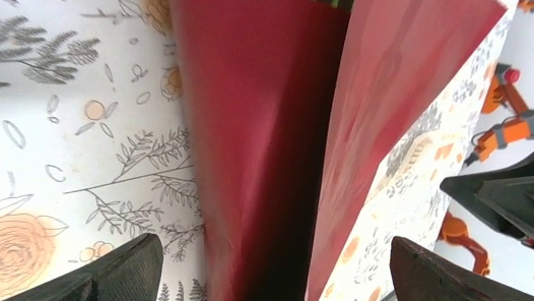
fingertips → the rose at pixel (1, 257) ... 5 inches
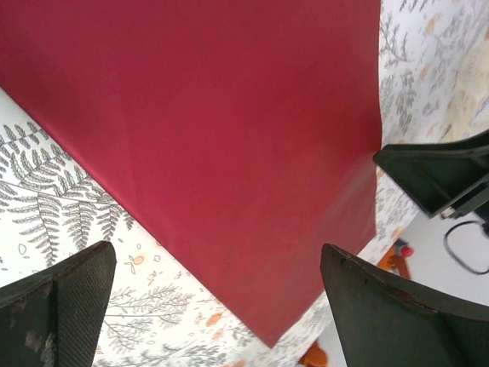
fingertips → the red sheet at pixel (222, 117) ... 5 inches
